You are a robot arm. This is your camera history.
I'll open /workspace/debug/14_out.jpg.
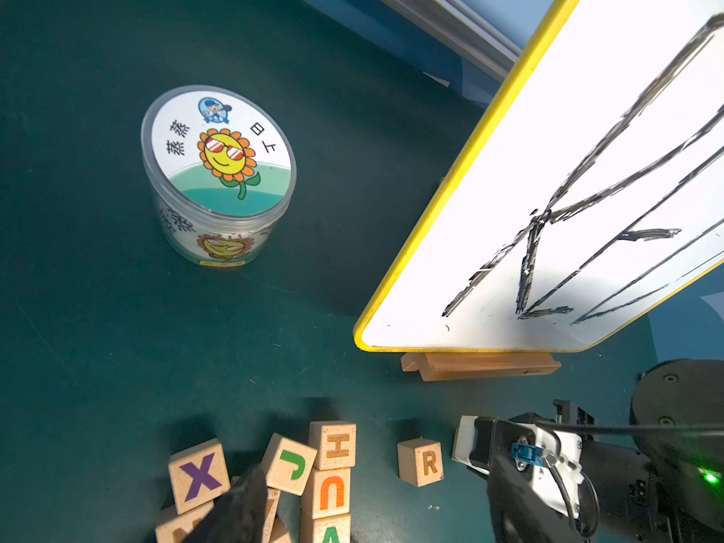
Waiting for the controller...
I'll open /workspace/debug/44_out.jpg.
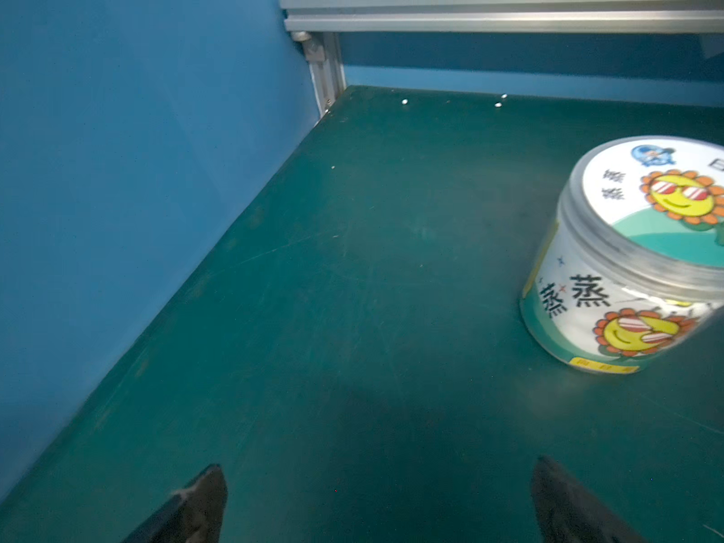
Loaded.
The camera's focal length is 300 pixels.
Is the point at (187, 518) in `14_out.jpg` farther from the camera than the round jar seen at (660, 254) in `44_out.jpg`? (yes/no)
Yes
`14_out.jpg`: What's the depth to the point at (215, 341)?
9.2 in
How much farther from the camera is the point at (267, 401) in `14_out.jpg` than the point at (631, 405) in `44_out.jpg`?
3.5 in
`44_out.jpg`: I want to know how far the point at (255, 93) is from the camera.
14.0 in
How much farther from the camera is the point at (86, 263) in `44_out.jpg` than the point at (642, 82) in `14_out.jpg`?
4.4 in
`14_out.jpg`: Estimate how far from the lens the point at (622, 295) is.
11.1 in
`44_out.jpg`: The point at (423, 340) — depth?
7.4 in
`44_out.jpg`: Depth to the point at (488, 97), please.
13.8 in
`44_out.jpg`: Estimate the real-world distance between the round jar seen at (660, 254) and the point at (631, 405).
3.6 in
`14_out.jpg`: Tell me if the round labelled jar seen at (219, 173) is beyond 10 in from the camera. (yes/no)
No
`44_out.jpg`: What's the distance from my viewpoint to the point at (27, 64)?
8.0 in
